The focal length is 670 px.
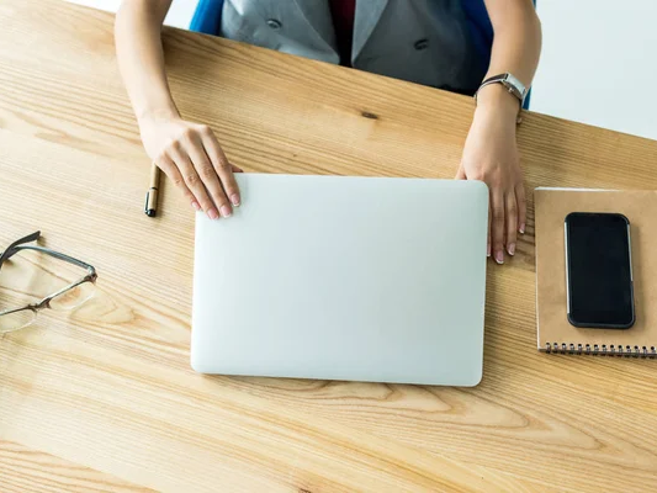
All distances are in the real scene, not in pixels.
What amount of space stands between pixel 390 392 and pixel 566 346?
21cm

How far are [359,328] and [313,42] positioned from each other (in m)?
0.50

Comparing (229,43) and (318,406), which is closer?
(318,406)

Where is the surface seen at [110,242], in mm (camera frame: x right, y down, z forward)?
(-267, -5, 817)

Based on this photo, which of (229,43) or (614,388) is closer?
(614,388)

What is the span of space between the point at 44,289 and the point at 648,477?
715 mm

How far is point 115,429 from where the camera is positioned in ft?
2.43

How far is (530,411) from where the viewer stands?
75 centimetres

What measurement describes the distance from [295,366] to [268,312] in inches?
2.7

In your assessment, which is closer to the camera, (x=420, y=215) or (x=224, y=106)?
(x=420, y=215)

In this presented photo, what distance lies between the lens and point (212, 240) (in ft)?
2.48

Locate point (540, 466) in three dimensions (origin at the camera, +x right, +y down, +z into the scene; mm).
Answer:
(227, 236, 726)

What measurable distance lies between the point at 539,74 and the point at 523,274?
3.33ft

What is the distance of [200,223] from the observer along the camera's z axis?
2.50 ft

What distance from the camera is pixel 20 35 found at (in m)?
0.91

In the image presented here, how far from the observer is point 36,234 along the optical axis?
0.82 meters

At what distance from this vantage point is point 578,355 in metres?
0.77

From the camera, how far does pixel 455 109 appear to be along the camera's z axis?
2.88 ft

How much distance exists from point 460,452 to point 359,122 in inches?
16.6

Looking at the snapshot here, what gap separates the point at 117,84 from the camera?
0.89 metres

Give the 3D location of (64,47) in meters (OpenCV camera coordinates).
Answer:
(-0.36, -0.27, 0.91)
